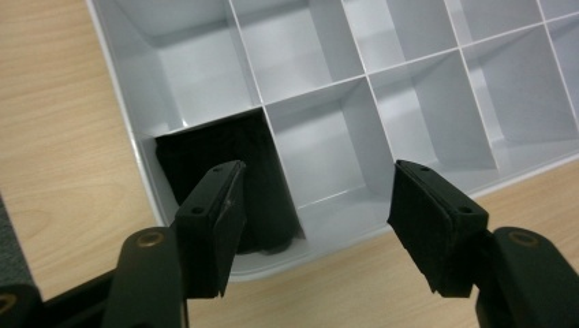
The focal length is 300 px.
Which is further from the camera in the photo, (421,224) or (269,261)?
(269,261)

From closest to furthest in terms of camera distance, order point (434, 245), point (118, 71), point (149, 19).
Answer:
1. point (434, 245)
2. point (118, 71)
3. point (149, 19)

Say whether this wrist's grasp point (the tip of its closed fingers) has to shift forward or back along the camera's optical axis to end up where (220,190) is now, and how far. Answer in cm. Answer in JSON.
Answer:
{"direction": "back", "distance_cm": 3.2}

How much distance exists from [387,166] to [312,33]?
0.114m

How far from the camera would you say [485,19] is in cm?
22.0

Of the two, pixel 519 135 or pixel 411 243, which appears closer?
pixel 411 243

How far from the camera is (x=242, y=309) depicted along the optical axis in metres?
0.209

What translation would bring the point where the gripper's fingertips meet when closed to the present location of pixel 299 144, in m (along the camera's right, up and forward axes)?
(-0.002, 0.022, 0.101)

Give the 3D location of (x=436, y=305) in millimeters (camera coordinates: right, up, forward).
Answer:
(115, -111, 231)

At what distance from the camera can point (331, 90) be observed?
0.582 ft

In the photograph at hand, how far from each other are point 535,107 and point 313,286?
20.1 centimetres

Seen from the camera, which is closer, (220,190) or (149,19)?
(220,190)

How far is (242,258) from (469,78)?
166 millimetres

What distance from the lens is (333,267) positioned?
0.219m

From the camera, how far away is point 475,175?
6.92 inches

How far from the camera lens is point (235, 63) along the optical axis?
8.29 inches

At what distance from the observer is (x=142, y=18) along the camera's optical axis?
0.587 feet

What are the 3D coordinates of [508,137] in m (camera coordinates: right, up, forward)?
(0.173, 0.021, 0.232)

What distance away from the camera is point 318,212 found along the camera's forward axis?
0.666 ft

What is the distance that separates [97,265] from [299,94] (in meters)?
0.172

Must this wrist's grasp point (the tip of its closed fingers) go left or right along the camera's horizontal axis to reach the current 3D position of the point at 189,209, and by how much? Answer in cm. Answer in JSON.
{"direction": "left", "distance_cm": 3.4}

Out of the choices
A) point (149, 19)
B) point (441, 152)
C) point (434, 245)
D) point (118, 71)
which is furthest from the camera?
point (441, 152)

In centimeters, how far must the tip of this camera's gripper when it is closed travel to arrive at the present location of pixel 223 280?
5.1

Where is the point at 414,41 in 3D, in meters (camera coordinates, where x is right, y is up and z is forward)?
(0.089, 0.088, 0.212)

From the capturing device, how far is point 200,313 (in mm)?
204

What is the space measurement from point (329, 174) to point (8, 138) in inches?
8.37

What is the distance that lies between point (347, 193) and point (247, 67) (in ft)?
0.367
